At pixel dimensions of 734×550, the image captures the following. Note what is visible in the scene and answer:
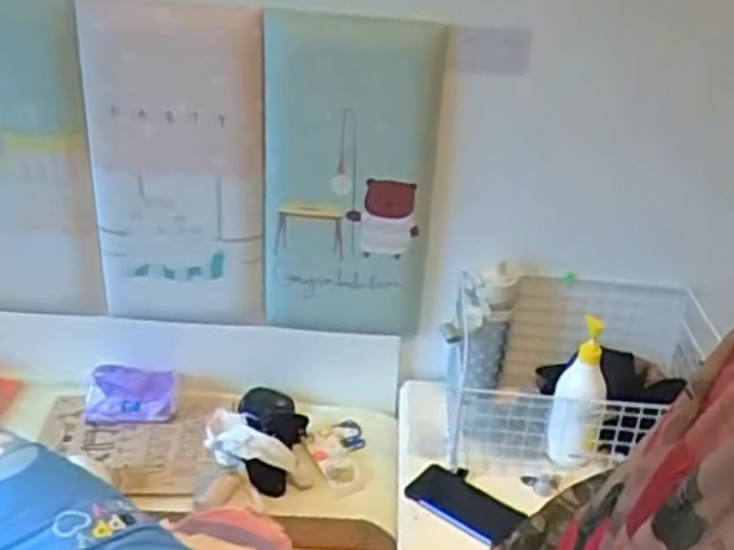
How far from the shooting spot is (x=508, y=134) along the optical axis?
1.373 metres

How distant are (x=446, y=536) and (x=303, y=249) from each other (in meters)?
0.463

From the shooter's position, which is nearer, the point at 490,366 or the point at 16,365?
the point at 490,366

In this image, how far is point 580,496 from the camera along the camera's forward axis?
1.365ft

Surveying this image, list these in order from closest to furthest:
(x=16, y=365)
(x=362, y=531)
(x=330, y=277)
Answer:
1. (x=362, y=531)
2. (x=330, y=277)
3. (x=16, y=365)

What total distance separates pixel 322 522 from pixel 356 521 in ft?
0.157

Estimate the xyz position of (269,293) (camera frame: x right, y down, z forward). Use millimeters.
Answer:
(-151, 29, 1291)

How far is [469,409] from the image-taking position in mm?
1147

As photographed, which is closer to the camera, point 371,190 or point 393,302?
point 371,190

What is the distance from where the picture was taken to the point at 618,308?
51.98 inches

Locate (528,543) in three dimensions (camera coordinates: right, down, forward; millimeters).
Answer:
(82, 135, 410)

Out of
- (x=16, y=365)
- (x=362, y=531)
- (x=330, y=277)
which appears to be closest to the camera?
(x=362, y=531)

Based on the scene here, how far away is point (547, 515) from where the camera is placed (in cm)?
41.7

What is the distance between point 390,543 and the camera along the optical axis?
1.130 metres

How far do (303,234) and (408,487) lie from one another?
0.397 metres

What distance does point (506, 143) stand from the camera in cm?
137.5

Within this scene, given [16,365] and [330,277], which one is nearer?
[330,277]

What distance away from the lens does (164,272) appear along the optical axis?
1289mm

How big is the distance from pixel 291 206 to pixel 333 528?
45.9 centimetres

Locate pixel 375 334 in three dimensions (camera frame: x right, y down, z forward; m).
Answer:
(0.014, 0.096, 1.322)

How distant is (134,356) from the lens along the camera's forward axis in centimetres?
135.5

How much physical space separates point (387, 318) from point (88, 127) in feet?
1.762

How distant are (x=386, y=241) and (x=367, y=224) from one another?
1.71 inches
